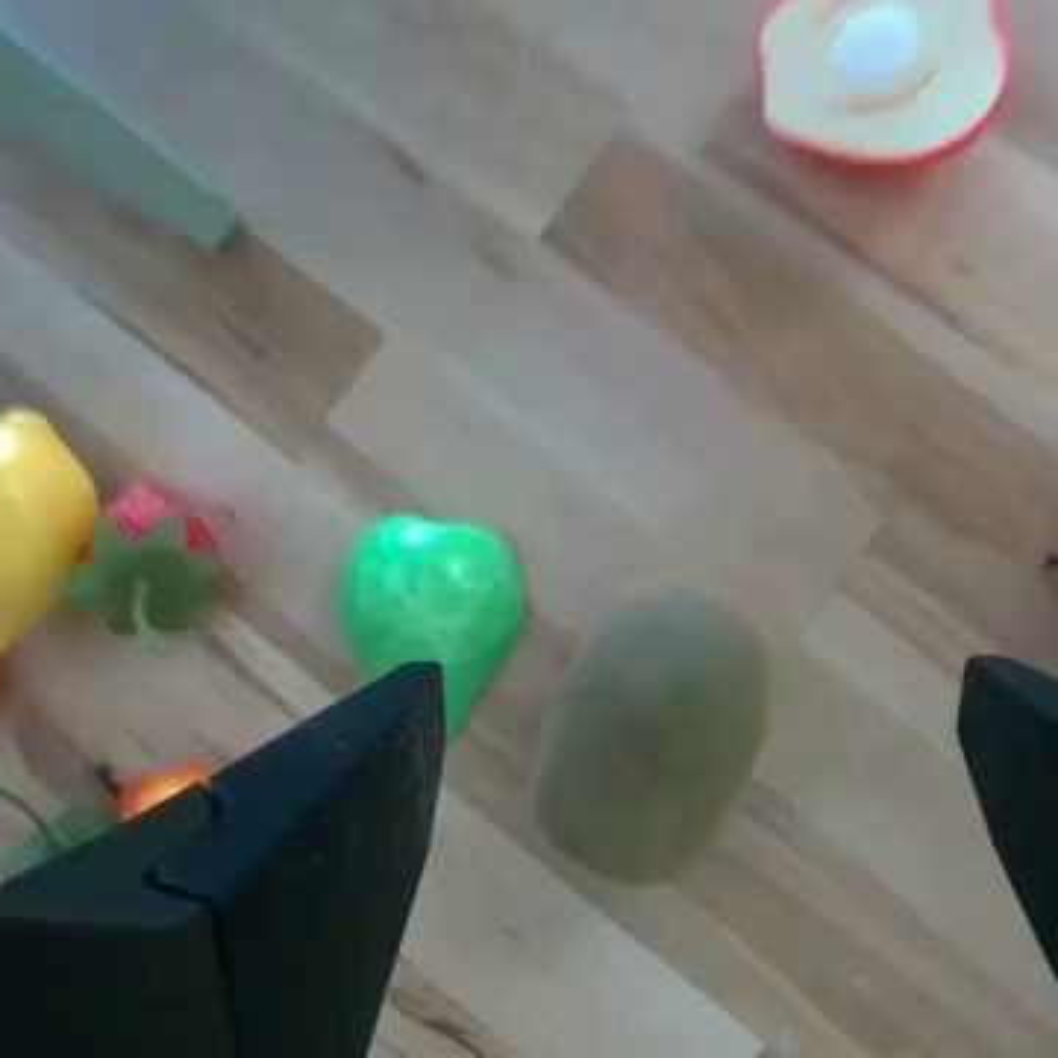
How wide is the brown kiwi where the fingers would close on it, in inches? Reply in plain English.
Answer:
I'd say 1.8 inches.
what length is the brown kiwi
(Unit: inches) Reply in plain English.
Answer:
Somewhere around 2.9 inches.
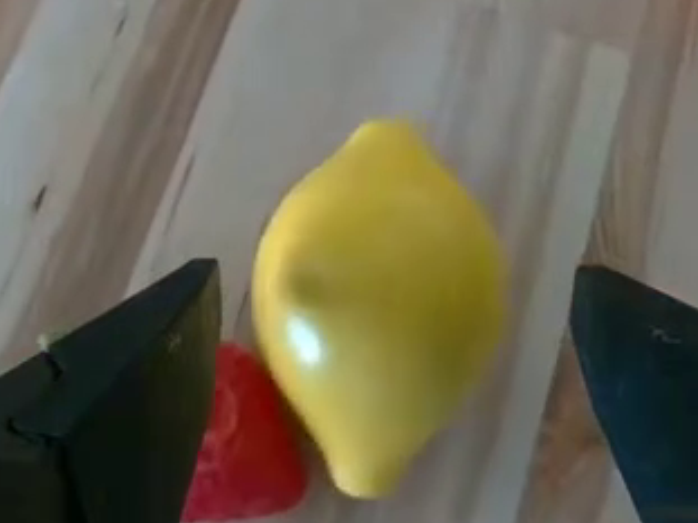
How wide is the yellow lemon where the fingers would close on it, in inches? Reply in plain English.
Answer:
I'd say 1.7 inches.
